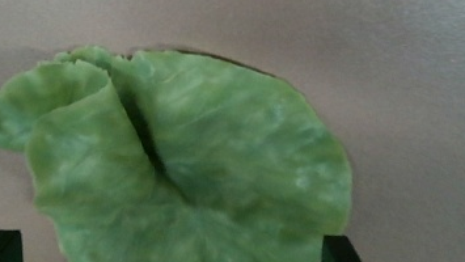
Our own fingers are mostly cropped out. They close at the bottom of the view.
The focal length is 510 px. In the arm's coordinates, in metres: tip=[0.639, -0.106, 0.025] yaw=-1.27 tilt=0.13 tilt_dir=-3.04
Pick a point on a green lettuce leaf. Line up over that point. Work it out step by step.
Green lettuce leaf: at (190, 178)
Spot straight below the gripper: (178, 219)
Offset right in the image ≈ 0.005 m
Offset up in the image ≈ 0.016 m
Image right, in the arm's axes = (cos(yaw), sin(yaw)) = (cos(-1.27), sin(-1.27)) = (0.296, -0.955)
Image up, in the arm's axes = (-sin(yaw), cos(yaw)) = (0.955, 0.296)
Move = offset right × image right + offset up × image up = 0.005 × (0.296, -0.955) + 0.016 × (0.955, 0.296) = (0.017, 0.000) m
Goal = tip + move = (0.639, -0.106) + (0.017, 0.000) = (0.656, -0.106) m
Length of the move = √(0.017² + 0.000²) = 0.017 m
Lined up to begin with (within 0.02 m)? 0.017 < 0.02, so yes
